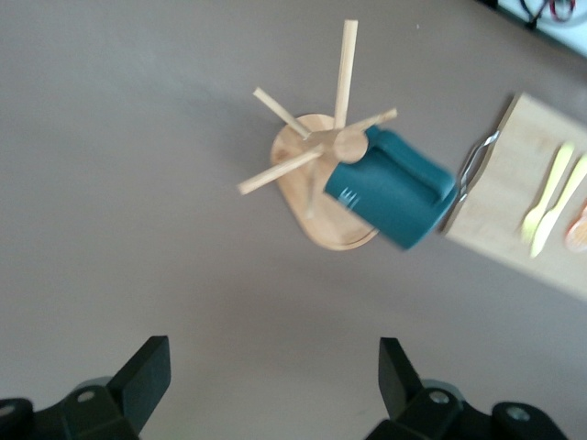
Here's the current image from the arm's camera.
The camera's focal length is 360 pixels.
What's the range from the camera to the spot at pixel (239, 424)?
Answer: 633 mm
What margin of depth does the spot at pixel (566, 60) have over the spot at pixel (251, 185)?
Answer: 243 mm
Camera distance of the spot at pixel (497, 156)?
Answer: 545 mm
What's the camera's distance to the spot at pixel (304, 314)?
Answer: 594 mm
I'd like the distance from the camera to the spot at pixel (332, 187).
Answer: 323 mm
What is the distance between the camera and the spot at pixel (305, 227)?
Answer: 552 mm
What's the as-the-crow-flies distance from the spot at pixel (239, 424) to the spot at pixel (251, 185)?
Answer: 524 mm
The spot at pixel (304, 314) to the spot at pixel (332, 187), how far?
Answer: 329 mm
